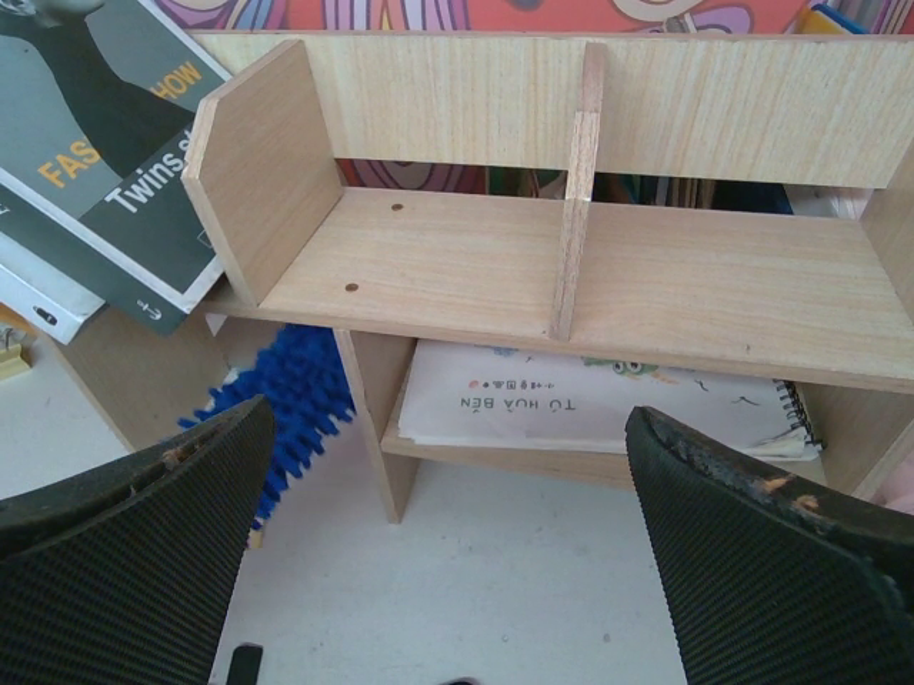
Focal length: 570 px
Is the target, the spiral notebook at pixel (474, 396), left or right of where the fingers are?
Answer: Right
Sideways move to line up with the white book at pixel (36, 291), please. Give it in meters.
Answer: 0.221 m to the left
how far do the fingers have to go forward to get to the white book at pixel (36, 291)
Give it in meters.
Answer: 0.128 m
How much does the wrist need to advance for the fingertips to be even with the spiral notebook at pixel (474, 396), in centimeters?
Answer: 16.6 cm
